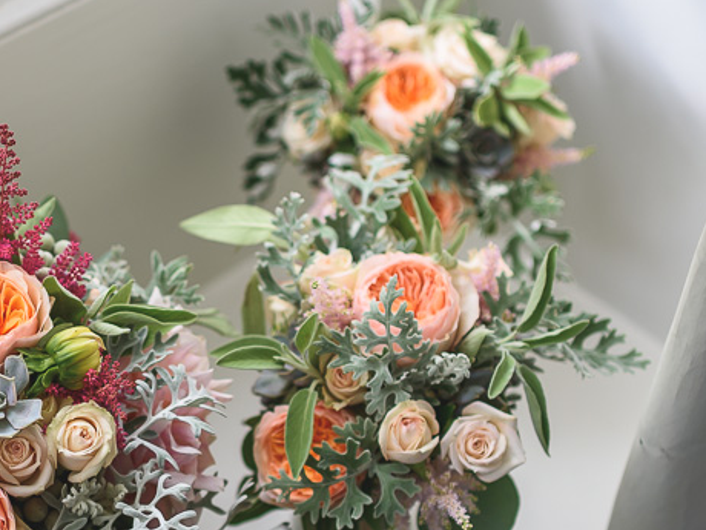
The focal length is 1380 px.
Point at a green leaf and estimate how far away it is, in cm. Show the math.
Location: (232, 225)
Endpoints: (181, 225), (275, 225)
Size in the image = 275 - 181 = 94 px
Real size ~ 5.8 cm
Distance from the camera = focal length * real size / size in the image = 1380 * 5.8 / 94 = 85.1 cm
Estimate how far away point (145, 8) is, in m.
0.947
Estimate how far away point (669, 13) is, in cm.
98.4
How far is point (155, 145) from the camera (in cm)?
103.7
